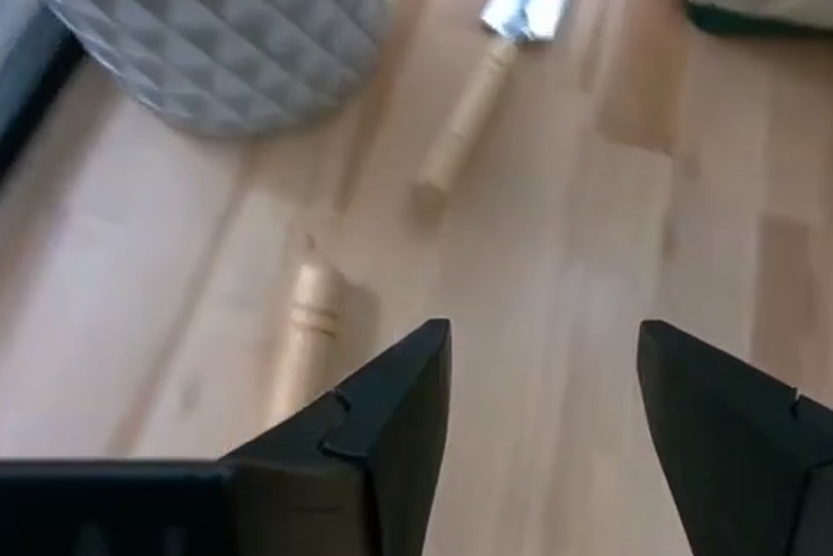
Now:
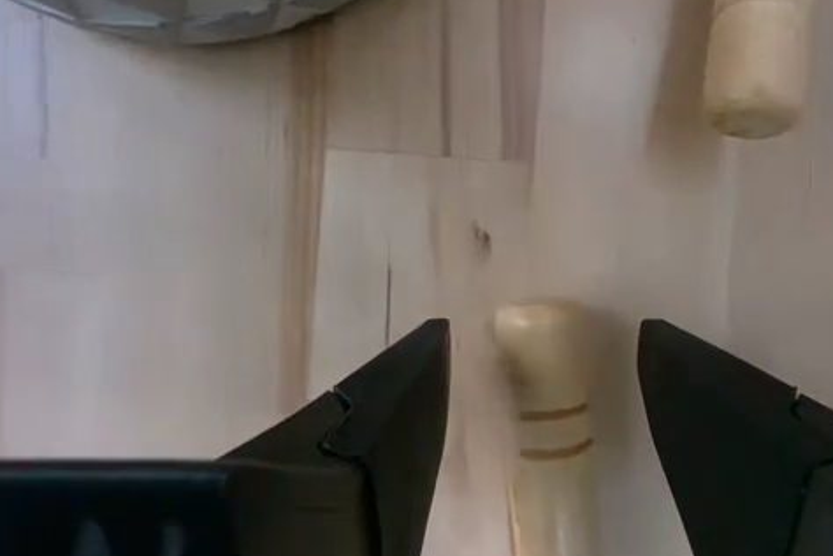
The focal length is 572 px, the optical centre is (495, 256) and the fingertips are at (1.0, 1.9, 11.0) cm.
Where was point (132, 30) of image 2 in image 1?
[180, 120]
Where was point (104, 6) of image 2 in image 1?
[173, 104]
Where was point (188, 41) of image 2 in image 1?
[202, 133]
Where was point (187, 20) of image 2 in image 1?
[204, 120]
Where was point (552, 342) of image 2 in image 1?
[323, 286]
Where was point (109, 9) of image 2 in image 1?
[174, 106]
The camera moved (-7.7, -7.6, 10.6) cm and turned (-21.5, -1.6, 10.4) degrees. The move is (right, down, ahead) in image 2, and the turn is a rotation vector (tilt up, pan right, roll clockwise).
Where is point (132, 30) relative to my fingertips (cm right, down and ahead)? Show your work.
Match in image 1: (180, 120)
Lens distortion: small
With the camera's turn undone = (180, 120) rotated by (21.5, 1.6, -10.4) degrees = (110, -63)
Shift in y = -63 - 30 = -93 px
Pixels from centre = -63 - 256 = -319 px
Depth = (focal length * move down - pixels from centre * move ahead) / shift = (572 * (-7.6) - (-319) * 10.6) / (-93) = (-4347.2 - (-3381.4)) / (-93) = -965.8 / (-93) = 10.4 cm
Right of the camera = (x - centre x) * depth / focal length = (132 - 495) * 10.4 / 572 = -6.6 cm
Down from the camera = (y - centre y) * depth / focal length = (30 - 256) * 10.4 / 572 = -4.1 cm
Offset = (right, down, depth) - fingertips = (-6.6, -4.1, 10.4) - (1.0, 1.9, 11.0) = (-7.6, -6.0, -0.6) cm
Between the fingers? no
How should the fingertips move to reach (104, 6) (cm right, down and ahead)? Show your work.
Match in image 1: (173, 104)
Lens distortion: small
With the camera's turn undone = (173, 104) rotated by (21.5, 1.6, -10.4) degrees = (94, -82)
Shift in y = -82 - 6 = -88 px
Pixels from centre = -82 - 256 = -338 px
Depth = (focal length * move down - pixels from centre * move ahead) / shift = (572 * (-7.6) - (-338) * 10.6) / (-88) = (-4347.2 - (-3582.8)) / (-88) = -764.4 / (-88) = 8.7 cm
Right of the camera = (x - centre x) * depth / focal length = (104 - 495) * 8.7 / 572 = -5.9 cm
Down from the camera = (y - centre y) * depth / focal length = (6 - 256) * 8.7 / 572 = -3.8 cm
Offset = (right, down, depth) - fingertips = (-5.9, -3.8, 8.7) - (1.0, 1.9, 11.0) = (-6.9, -5.7, -2.3) cm
Between the fingers? no
